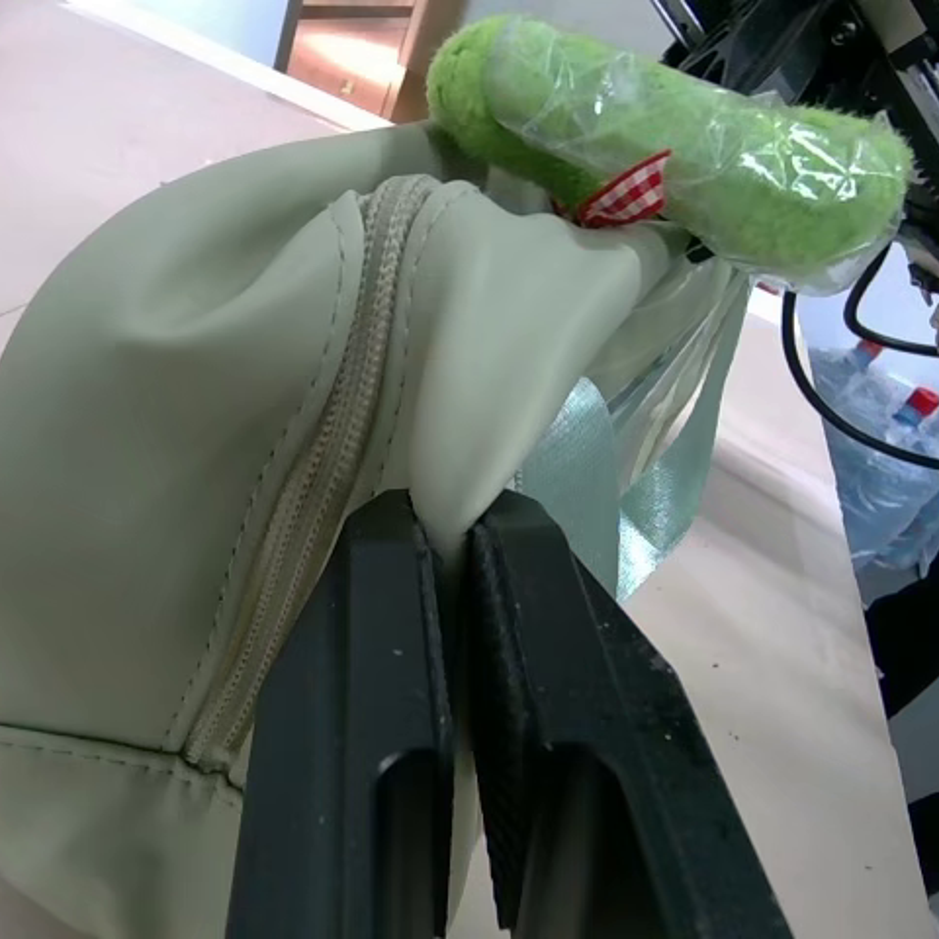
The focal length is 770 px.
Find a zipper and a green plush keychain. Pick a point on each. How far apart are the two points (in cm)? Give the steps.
Zipper: pixel (312, 507), depth ≈ 10.1 cm
Green plush keychain: pixel (789, 190), depth ≈ 10.4 cm
Difference in the image plane ≈ 7.8 cm
Depth difference = 10.4 - 10.1 = 0.3 cm
Total distance = √(difference in the image plane² + depth difference²) = √(7.8² + 0.3²) = 7.8 cm
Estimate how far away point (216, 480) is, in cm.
10.2
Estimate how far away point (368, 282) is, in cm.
9.9
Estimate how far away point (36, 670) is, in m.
0.109
